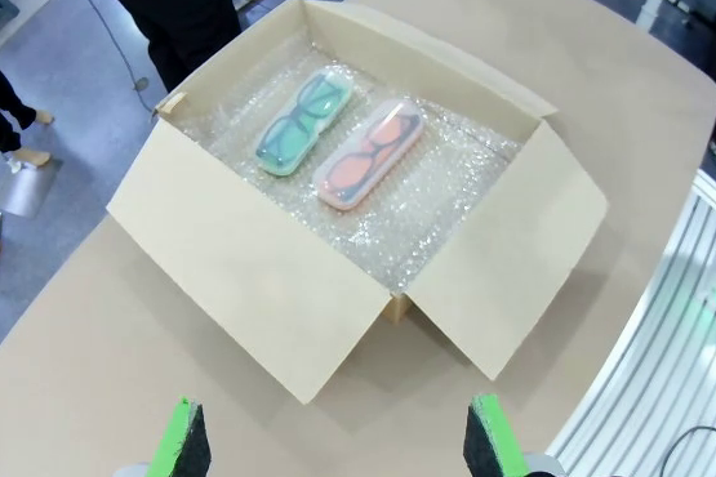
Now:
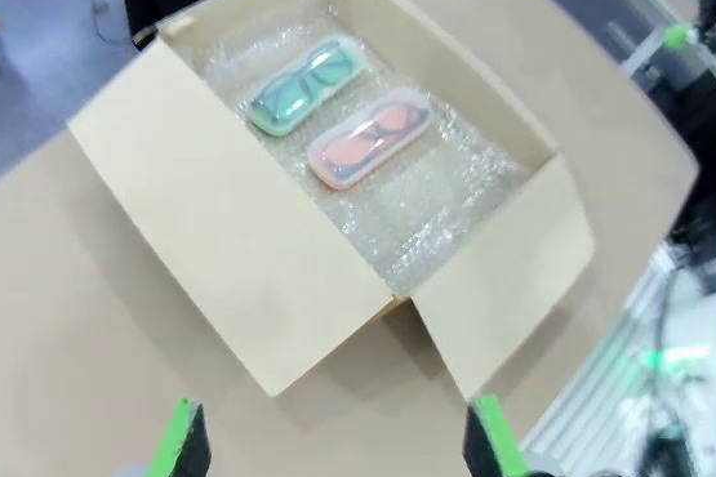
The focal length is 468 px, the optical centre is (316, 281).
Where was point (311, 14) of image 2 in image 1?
[297, 55]
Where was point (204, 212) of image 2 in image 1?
[222, 257]
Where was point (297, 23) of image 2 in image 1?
[286, 67]
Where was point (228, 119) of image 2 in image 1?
[229, 176]
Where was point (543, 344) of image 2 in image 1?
[579, 312]
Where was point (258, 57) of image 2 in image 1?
[258, 108]
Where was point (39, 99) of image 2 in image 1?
[106, 181]
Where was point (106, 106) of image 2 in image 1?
[132, 186]
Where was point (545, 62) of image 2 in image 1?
[534, 31]
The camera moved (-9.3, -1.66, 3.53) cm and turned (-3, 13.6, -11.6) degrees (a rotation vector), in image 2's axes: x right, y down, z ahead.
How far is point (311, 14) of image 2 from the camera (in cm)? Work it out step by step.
In image 1: (297, 55)
Lens distortion: too large to triangulate
Depth by eye ≈ 53.5 cm
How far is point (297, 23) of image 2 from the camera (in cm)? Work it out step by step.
In image 1: (286, 67)
Lens distortion: too large to triangulate
Depth by eye ≈ 53.0 cm
